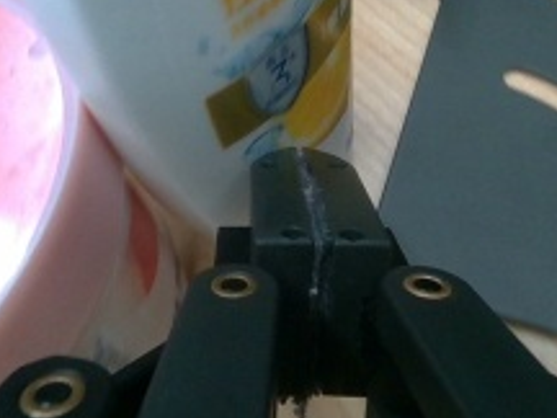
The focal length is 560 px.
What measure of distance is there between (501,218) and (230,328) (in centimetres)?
9.6

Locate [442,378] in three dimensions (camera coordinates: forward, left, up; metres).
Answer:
(0.059, -0.016, -0.017)

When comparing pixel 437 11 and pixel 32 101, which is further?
pixel 437 11

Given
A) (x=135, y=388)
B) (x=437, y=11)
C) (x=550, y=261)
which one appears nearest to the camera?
(x=135, y=388)

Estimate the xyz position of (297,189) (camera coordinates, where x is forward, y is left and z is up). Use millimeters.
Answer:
(90, -3, 3)

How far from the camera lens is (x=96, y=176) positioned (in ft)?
0.283

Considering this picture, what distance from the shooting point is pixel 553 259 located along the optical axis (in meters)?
0.133

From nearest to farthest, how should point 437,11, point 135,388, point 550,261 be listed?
point 135,388 < point 550,261 < point 437,11

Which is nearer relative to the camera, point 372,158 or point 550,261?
point 550,261

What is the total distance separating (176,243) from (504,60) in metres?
0.107

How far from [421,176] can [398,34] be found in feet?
0.176

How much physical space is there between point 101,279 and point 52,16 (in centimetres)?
4.2

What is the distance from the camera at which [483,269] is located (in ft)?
0.437

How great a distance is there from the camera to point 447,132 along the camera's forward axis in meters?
0.153

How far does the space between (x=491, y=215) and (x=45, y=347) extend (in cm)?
10.8

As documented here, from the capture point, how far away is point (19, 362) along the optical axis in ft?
0.204

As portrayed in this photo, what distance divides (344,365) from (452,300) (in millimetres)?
20

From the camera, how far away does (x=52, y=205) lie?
0.075m

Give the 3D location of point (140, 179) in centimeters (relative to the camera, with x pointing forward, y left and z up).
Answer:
(8.8, 2.2, 0.5)

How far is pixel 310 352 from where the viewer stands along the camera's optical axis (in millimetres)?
81

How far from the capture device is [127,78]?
0.083 meters

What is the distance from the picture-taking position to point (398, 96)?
0.162m

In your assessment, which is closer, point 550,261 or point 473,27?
point 550,261
